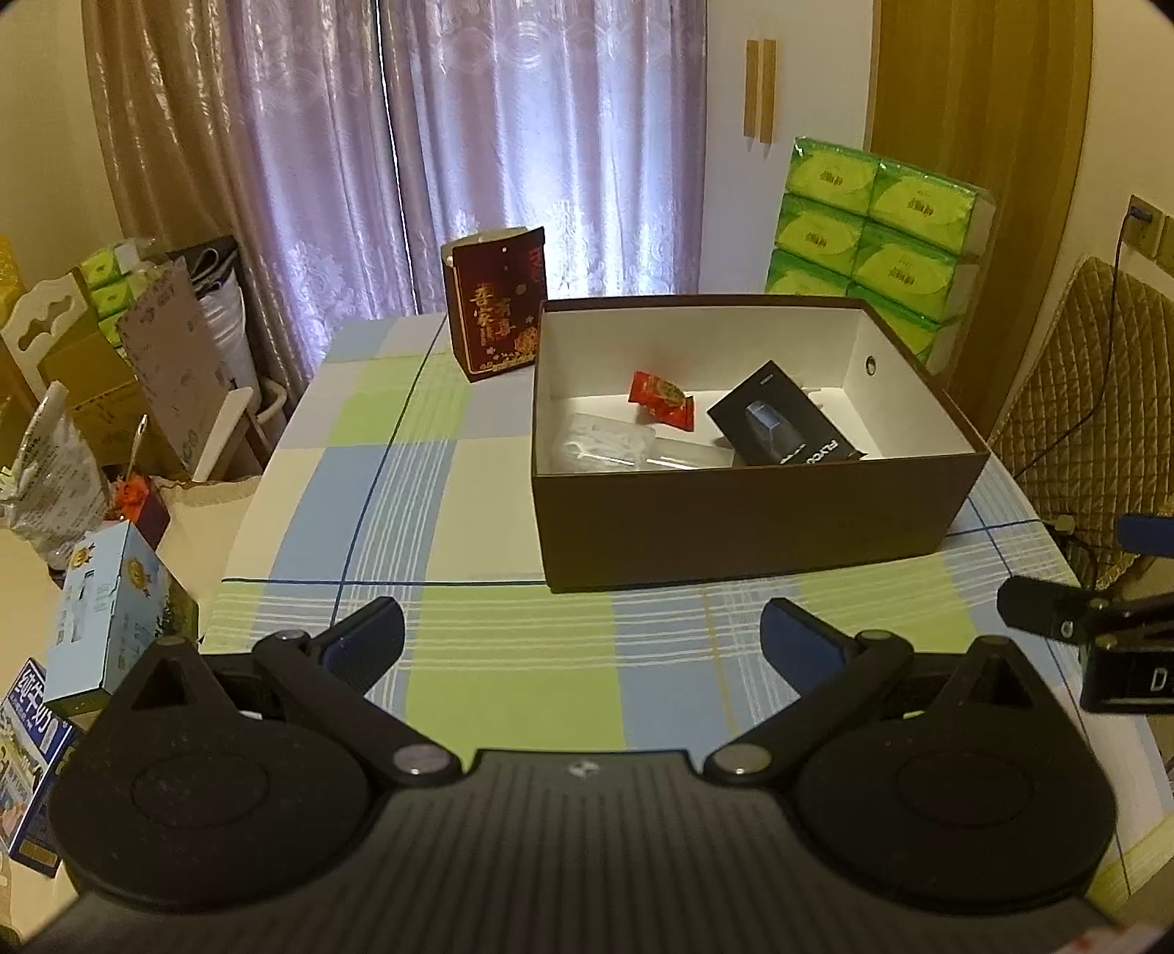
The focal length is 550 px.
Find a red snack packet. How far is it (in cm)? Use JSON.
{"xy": [661, 397], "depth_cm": 52.4}
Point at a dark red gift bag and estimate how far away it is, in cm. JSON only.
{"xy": [496, 305], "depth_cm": 55.0}
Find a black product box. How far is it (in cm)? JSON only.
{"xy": [789, 430], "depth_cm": 43.1}
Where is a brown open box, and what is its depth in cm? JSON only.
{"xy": [742, 522], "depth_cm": 35.9}
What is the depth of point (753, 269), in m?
1.118
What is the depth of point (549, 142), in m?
1.279
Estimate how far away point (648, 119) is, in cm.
122.1
